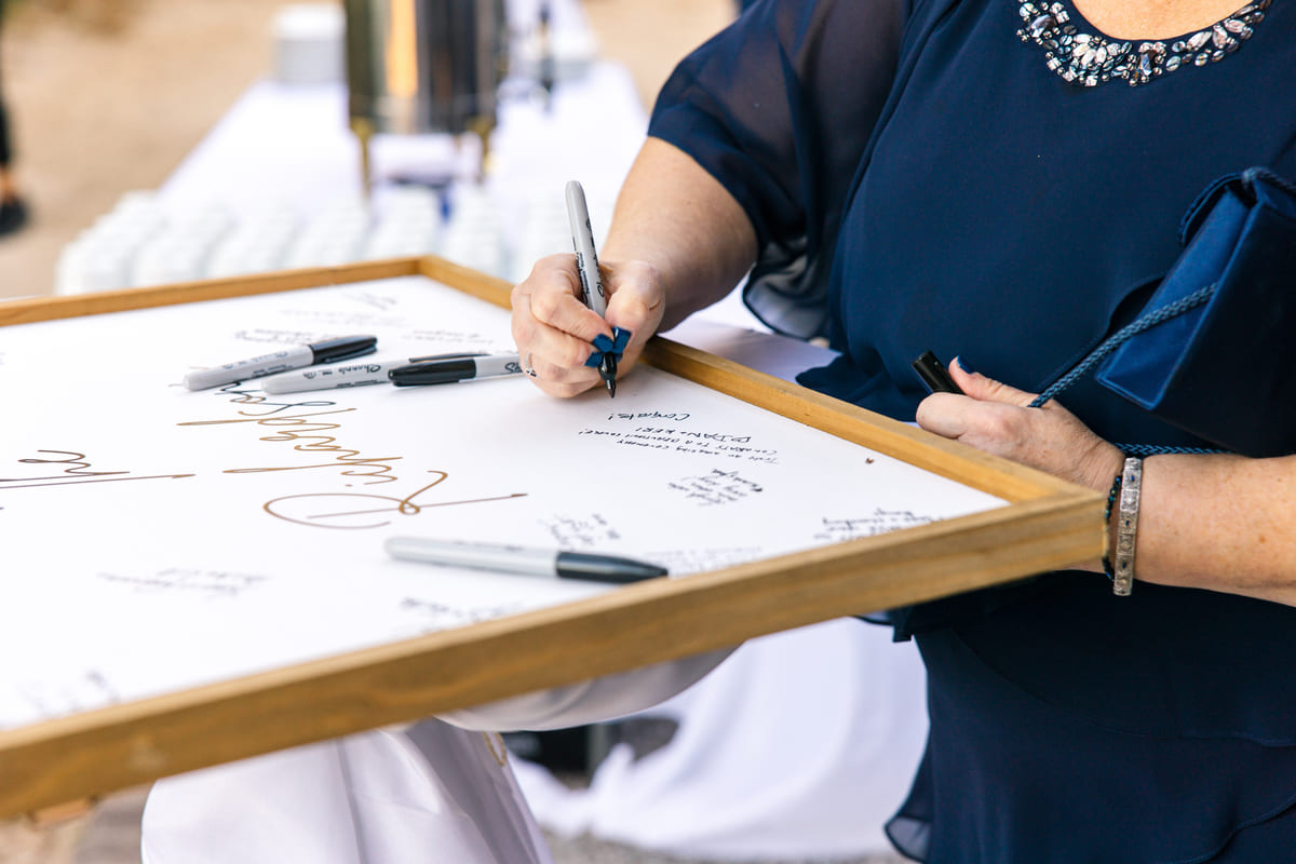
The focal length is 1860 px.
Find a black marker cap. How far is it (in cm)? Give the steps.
Location: (433, 372)
Edges: (388, 377), (475, 367)
Apparent size = sqrt((475 - 388)^2 + (377 - 367)^2) = 88 px
Physical size: about 5.1 cm
Depth = focal length * physical size / apparent size = 1860 * 5.1 / 88 = 107.8 cm
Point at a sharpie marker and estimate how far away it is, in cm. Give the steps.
Location: (521, 558)
Edges: (383, 545), (663, 574)
Apparent size = sqrt((663 - 383)^2 + (574 - 545)^2) = 281 px
Physical size: about 12.3 cm
Depth = focal length * physical size / apparent size = 1860 * 12.3 / 281 = 81.4 cm
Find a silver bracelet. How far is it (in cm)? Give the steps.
Location: (1126, 526)
Edges: (1120, 596), (1133, 456)
Apparent size = sqrt((1133 - 1120)^2 + (596 - 456)^2) = 141 px
Physical size: about 7.2 cm
Depth = focal length * physical size / apparent size = 1860 * 7.2 / 141 = 95.0 cm
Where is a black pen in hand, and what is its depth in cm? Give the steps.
Location: (590, 277)
Edges: (571, 180), (613, 395)
Apparent size = sqrt((613 - 571)^2 + (395 - 180)^2) = 219 px
Physical size: about 12.7 cm
Depth = focal length * physical size / apparent size = 1860 * 12.7 / 219 = 107.9 cm
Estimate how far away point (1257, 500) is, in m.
0.94
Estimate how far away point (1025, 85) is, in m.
1.09
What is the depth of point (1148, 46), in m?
1.04
